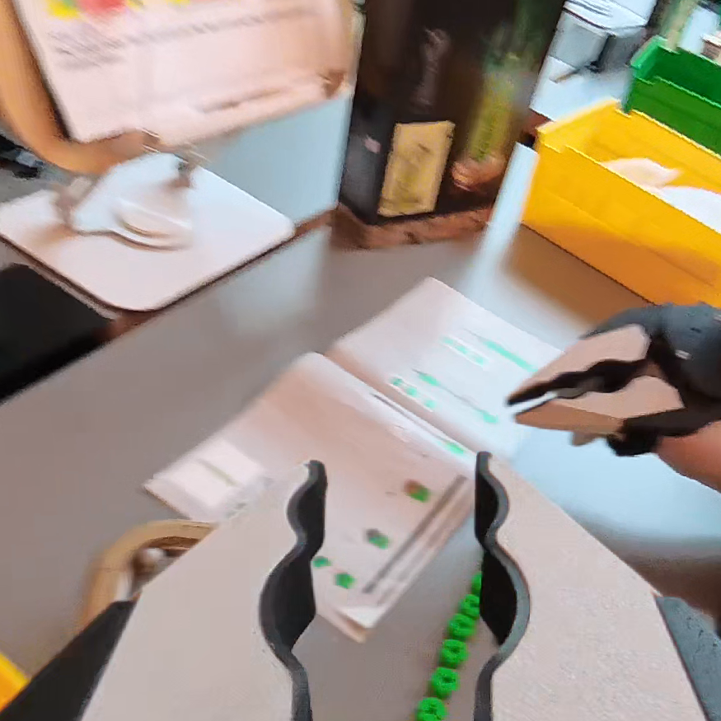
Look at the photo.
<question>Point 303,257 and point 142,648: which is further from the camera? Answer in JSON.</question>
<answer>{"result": "point 303,257"}</answer>
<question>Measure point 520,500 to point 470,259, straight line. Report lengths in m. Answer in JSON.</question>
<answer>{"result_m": 0.666}</answer>
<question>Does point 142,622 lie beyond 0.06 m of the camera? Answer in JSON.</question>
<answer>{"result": true}</answer>
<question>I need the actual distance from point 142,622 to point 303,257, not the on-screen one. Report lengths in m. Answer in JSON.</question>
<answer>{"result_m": 0.616}</answer>
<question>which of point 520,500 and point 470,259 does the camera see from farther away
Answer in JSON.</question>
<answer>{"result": "point 470,259"}</answer>
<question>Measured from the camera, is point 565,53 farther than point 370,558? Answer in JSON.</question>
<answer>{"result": true}</answer>
